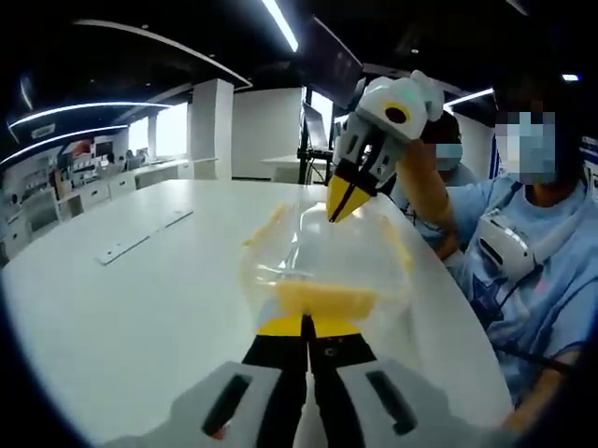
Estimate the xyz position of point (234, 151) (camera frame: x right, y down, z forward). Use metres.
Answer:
(-1.883, -1.944, 4.914)

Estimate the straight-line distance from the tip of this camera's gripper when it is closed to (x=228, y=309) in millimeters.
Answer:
110

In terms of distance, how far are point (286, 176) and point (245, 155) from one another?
2.856 m

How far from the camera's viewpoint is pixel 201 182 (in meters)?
0.886

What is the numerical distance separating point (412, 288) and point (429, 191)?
205mm

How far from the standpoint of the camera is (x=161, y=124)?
14.358ft

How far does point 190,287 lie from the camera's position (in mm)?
211

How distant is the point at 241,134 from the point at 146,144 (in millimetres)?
3621

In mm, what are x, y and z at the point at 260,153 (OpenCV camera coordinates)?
(-1140, -1806, 4838)

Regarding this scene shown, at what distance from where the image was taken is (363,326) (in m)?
0.175

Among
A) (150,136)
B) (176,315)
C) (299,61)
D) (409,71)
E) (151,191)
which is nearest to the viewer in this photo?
(176,315)

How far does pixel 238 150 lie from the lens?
4889 millimetres

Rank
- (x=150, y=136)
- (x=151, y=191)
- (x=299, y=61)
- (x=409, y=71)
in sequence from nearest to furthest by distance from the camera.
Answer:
(x=299, y=61) < (x=151, y=191) < (x=409, y=71) < (x=150, y=136)

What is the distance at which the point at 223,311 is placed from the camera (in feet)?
0.604

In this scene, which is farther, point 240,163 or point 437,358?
point 240,163

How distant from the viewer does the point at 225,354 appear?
0.135 meters

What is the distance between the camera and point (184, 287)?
20.8 centimetres

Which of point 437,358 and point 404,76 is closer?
point 437,358

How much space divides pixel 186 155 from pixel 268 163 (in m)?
3.845

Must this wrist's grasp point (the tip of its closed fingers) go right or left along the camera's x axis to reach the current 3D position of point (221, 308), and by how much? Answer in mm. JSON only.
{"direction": "left", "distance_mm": 87}

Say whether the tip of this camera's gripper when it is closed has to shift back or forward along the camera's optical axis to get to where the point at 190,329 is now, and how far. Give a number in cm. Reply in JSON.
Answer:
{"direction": "forward", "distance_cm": 2.7}

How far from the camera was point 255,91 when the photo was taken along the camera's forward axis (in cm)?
430.1

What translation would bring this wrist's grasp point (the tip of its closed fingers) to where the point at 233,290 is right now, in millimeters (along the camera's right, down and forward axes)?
(-83, 32, 93)

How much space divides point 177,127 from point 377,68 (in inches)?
213.56

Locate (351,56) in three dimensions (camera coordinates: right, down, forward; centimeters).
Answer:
(28.5, -99.0, 83.4)

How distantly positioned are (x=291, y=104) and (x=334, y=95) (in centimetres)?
410.7

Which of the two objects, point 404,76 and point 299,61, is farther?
point 404,76
